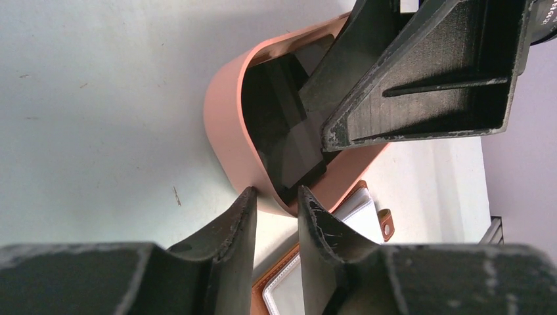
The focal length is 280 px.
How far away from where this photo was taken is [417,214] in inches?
13.61

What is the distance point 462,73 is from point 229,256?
130 mm

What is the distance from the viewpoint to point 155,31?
5.79 inches

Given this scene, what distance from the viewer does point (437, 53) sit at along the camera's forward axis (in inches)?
4.85

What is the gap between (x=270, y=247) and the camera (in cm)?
18.9

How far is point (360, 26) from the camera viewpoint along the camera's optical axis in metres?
0.177

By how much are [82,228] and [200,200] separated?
0.183ft

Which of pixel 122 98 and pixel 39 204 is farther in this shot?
pixel 122 98

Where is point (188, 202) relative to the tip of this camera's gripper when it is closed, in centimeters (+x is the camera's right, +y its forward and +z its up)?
(-4.8, 0.4, -0.6)

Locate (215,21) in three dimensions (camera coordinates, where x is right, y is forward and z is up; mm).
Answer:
(-40, 172, 84)

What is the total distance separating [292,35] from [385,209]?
19.8 centimetres

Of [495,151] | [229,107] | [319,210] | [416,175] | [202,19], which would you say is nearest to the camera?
[319,210]

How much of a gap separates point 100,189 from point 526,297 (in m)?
0.144

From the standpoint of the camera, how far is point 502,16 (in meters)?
0.112

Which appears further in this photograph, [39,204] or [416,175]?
[416,175]

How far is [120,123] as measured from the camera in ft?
0.438

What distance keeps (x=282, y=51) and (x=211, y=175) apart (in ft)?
0.284

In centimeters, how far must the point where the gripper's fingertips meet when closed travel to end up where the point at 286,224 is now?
5.8

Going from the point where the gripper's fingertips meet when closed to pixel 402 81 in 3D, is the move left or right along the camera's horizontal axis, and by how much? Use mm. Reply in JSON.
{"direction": "right", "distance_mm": 57}

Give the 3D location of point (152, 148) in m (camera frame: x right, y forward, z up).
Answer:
(-0.065, 0.143, 0.005)

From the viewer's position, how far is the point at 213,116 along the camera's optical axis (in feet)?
0.486

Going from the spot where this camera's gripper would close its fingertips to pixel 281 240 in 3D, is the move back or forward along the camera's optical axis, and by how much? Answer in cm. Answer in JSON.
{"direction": "forward", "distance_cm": 4.6}

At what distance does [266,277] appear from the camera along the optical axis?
0.576ft

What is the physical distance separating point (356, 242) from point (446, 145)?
1.403 ft

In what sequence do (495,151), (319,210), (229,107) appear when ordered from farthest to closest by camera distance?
1. (495,151)
2. (229,107)
3. (319,210)

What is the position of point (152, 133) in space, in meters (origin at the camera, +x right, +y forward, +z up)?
(-0.065, 0.143, 0.013)

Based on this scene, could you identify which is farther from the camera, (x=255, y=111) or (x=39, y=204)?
(x=255, y=111)
